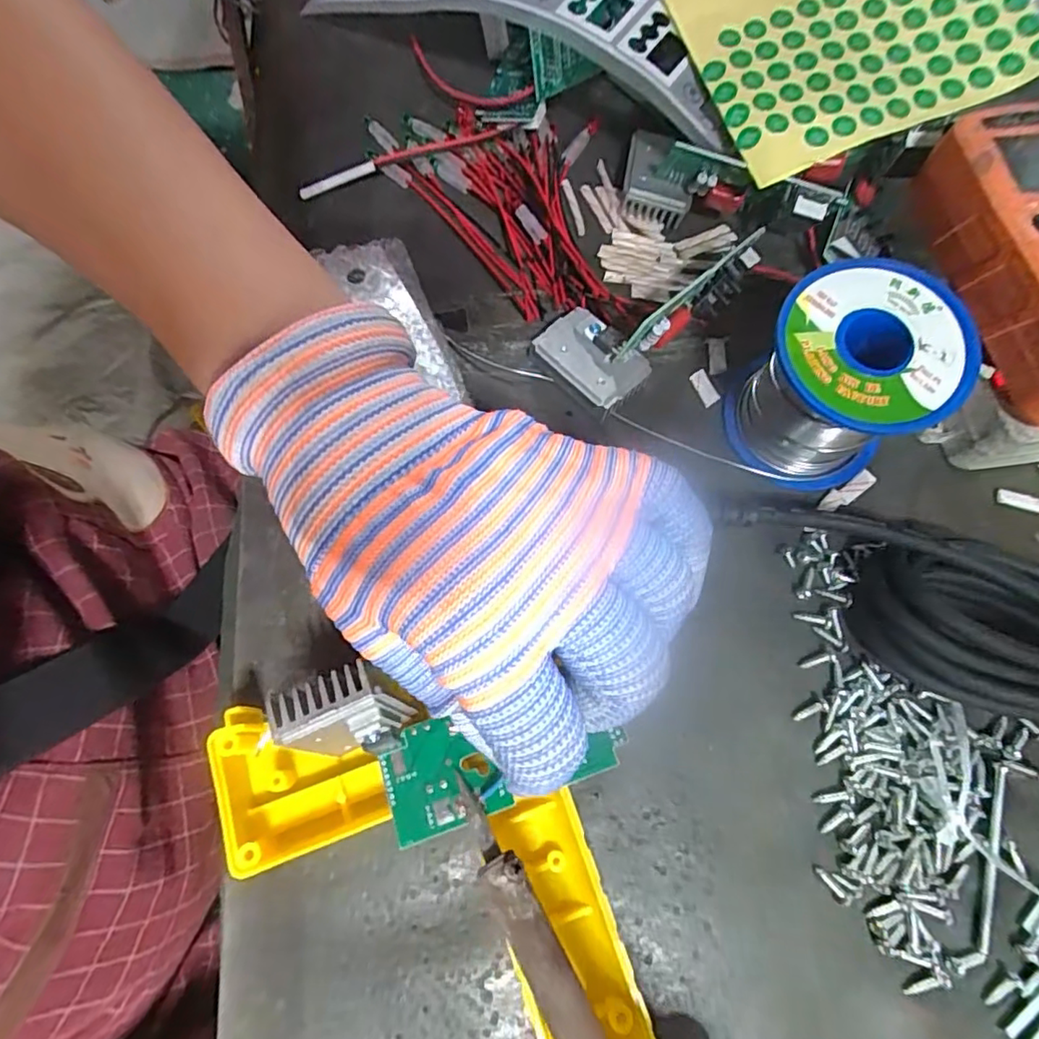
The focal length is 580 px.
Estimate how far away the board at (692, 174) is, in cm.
27.6
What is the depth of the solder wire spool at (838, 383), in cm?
22.6
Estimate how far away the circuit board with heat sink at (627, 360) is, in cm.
24.7
